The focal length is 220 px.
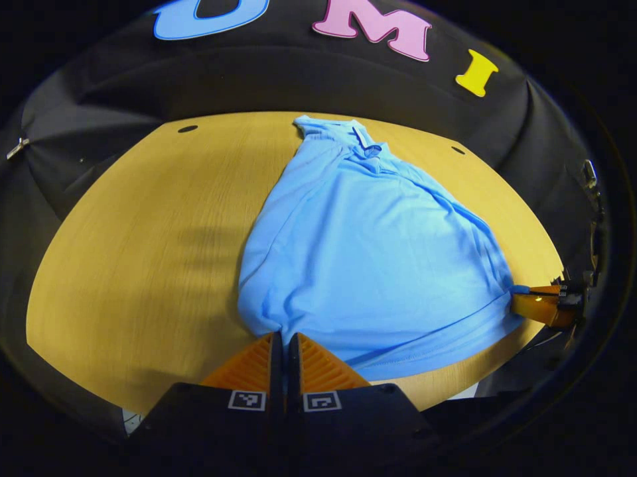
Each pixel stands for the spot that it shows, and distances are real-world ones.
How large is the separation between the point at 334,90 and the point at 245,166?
0.428 metres

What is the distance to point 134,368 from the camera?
0.091 metres

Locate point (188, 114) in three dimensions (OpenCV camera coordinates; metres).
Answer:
(-0.373, -0.438, 0.451)

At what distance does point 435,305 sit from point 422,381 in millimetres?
84

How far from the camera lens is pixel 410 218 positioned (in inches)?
9.66

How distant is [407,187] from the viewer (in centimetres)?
29.4

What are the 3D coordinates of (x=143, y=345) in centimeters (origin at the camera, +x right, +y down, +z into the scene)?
(-14.1, 10.3, 10.9)

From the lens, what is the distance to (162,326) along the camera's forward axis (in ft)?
0.413

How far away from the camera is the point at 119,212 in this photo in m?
0.196

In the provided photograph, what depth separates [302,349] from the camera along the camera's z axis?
0.114 metres

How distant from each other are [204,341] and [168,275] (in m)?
0.080

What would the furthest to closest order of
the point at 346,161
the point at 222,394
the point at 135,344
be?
1. the point at 346,161
2. the point at 135,344
3. the point at 222,394

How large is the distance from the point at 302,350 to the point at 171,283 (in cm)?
13.5

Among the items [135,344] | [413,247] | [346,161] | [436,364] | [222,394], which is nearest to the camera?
[222,394]

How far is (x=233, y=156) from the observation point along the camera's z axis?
1.024 feet

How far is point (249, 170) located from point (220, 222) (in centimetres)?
12.1

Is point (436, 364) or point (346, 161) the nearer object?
point (436, 364)

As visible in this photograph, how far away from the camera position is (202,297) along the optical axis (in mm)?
153

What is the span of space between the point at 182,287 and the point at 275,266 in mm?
88

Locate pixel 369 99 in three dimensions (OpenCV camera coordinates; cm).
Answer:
(17.4, -46.9, 49.6)

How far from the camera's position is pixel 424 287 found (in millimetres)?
186

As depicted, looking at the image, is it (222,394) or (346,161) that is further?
(346,161)

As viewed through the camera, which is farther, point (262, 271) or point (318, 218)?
point (318, 218)
